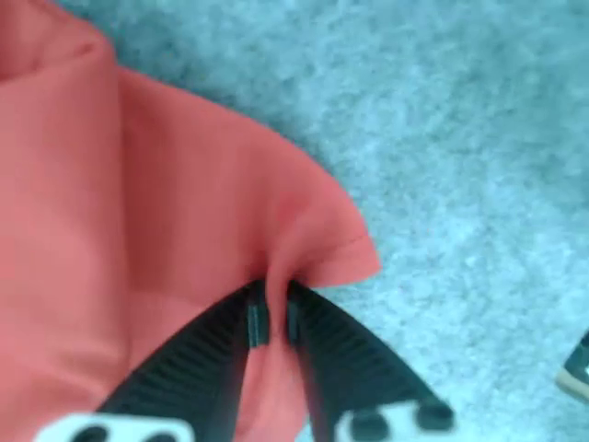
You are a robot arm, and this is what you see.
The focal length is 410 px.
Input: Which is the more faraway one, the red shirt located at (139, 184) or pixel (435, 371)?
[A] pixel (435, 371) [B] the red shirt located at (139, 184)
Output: A
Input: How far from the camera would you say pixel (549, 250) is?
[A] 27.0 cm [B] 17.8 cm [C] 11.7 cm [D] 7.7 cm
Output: C
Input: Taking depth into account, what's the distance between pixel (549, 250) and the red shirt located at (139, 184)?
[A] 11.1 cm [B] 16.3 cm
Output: A
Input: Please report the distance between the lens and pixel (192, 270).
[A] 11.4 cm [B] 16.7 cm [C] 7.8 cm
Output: A
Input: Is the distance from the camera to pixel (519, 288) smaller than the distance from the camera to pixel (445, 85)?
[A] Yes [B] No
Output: B
